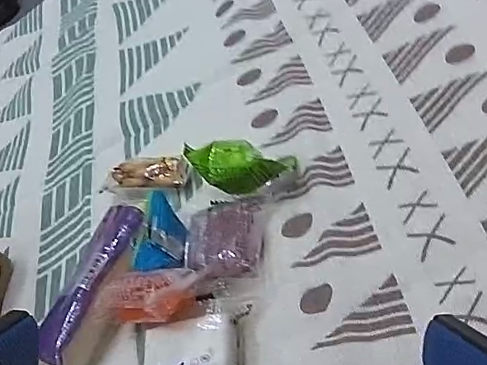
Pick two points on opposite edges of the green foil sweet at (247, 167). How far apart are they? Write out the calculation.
True span ≈ 5.6 cm
Endpoints: (194, 167), (296, 167)
Span in the image = 296 − 194 = 102 px
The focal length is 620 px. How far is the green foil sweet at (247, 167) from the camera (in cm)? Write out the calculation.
Distance from the camera = focal length × true span ÷ span in the image = 620 × 5.6 ÷ 102 = 34.0 cm
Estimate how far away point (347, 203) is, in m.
0.305
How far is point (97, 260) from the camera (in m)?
0.336
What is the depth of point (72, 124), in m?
0.514
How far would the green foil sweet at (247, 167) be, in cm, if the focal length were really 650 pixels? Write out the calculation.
Distance from the camera = focal length × true span ÷ span in the image = 650 × 5.6 ÷ 102 = 35.7 cm
